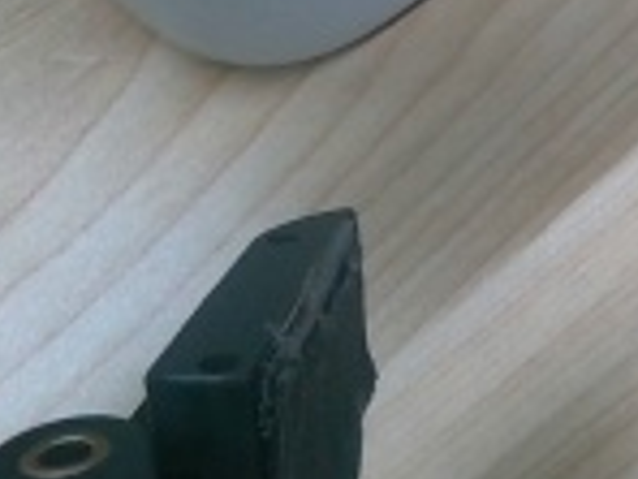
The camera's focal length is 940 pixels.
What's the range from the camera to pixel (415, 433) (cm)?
Around 14.7 cm.

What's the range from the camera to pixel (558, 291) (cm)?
Around 15.0 cm.

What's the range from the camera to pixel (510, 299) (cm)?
Around 15.1 cm.

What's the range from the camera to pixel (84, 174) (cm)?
Around 17.0 cm.

